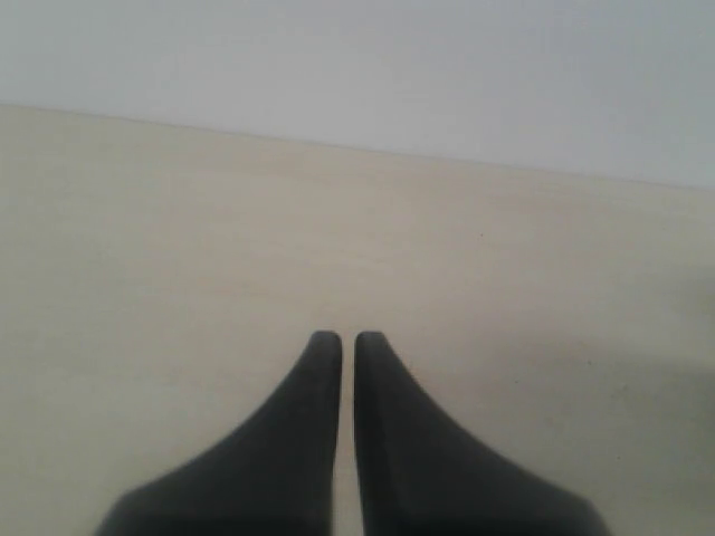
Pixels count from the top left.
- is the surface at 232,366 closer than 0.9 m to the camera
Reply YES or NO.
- YES
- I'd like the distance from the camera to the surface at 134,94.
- 0.697 m
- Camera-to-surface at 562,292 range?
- 0.480 m
